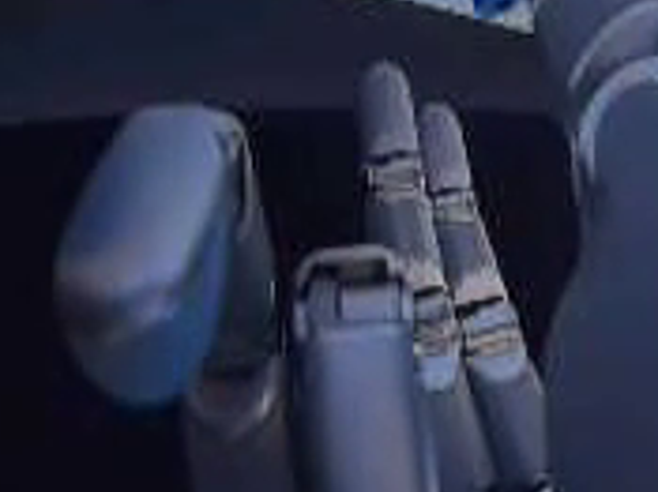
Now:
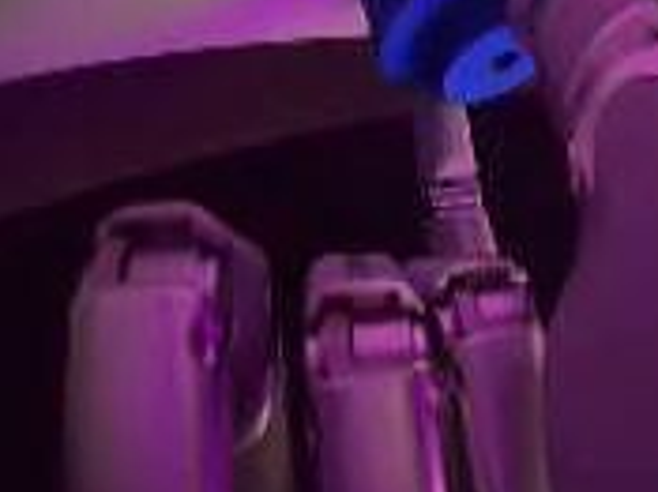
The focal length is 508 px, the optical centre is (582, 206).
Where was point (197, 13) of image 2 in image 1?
out of view
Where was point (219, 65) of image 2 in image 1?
[280, 4]
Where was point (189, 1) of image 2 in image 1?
out of view
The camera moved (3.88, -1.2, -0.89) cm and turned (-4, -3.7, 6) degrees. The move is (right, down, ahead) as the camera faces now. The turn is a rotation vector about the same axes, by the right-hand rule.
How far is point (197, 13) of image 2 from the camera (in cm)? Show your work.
In image 1: out of view, so can't triangulate
Depth ≈ 12.4 cm
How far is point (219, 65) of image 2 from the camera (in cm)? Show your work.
In image 1: (280, 4)
Lens distortion: too large to triangulate
Depth ≈ 16.0 cm
